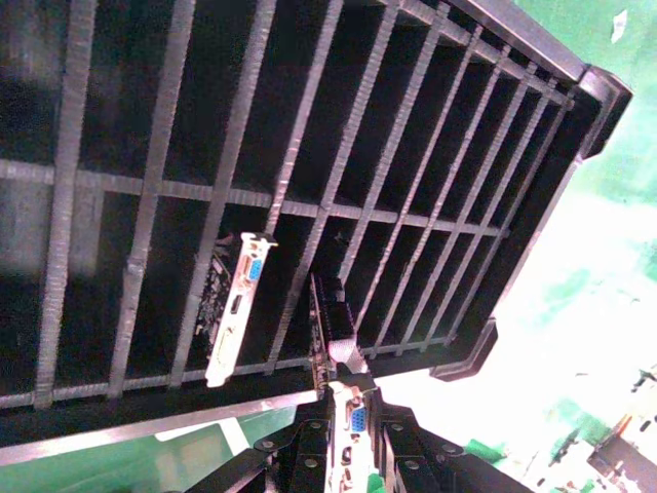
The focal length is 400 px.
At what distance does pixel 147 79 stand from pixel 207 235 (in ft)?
0.307

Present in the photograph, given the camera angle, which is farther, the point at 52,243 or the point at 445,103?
the point at 445,103

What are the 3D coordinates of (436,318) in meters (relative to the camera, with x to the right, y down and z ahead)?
(0.111, 0.073, 0.422)

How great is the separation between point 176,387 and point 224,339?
0.211 ft

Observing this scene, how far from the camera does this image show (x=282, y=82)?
251 mm

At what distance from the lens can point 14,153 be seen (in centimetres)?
19.0

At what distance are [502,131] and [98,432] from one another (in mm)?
371

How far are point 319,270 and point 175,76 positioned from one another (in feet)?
0.608

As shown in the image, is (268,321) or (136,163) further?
(268,321)

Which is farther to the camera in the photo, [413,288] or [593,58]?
[593,58]

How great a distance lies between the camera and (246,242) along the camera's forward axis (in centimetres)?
24.1

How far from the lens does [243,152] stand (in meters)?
0.277

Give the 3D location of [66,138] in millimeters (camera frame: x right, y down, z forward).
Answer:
(-123, -52, 185)

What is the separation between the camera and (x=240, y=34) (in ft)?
0.707

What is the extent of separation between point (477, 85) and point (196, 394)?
315 millimetres

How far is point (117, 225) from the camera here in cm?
28.1

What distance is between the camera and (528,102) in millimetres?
351

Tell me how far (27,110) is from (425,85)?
284 millimetres

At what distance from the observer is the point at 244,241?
24.0 centimetres

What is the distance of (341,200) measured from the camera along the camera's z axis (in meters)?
0.304

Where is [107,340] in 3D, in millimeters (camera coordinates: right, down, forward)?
(-151, 62, 270)

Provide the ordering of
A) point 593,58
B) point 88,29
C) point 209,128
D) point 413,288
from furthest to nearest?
point 593,58 > point 413,288 > point 209,128 > point 88,29

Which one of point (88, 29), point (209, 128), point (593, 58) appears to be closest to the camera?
point (88, 29)
